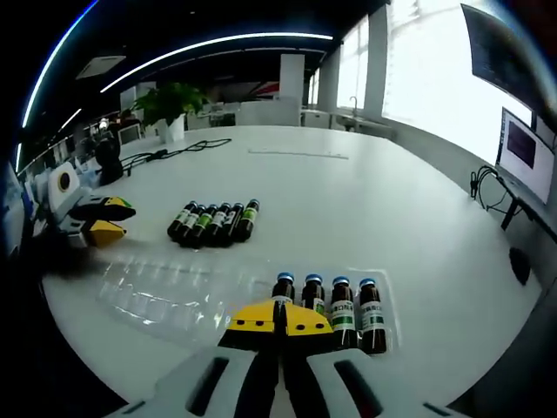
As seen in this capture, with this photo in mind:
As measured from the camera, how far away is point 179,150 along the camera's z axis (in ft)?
1.900

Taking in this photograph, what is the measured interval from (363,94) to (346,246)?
10.064 ft

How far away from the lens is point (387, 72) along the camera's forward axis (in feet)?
4.955

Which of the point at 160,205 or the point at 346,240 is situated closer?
the point at 346,240

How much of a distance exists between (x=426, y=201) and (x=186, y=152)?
0.705m

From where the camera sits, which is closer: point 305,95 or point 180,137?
point 180,137

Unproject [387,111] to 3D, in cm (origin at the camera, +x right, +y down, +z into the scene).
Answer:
(120.5, -122.3, 170.4)

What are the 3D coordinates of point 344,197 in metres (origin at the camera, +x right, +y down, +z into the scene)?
(0.100, -0.030, 0.307)

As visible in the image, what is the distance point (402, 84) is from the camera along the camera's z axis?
1318 millimetres

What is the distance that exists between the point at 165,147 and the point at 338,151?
717mm

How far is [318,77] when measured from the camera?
4.758 meters

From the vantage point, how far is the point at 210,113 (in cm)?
347.8

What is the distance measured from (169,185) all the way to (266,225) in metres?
0.257

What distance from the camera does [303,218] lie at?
0.253 metres

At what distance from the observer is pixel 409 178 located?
429 millimetres

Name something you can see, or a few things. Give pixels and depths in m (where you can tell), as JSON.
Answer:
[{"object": "white table", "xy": [365, 200], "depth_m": 0.301}, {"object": "clear tray", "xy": [165, 292]}]

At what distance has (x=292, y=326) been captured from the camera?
7.8 centimetres

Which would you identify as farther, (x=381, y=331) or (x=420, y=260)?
(x=420, y=260)
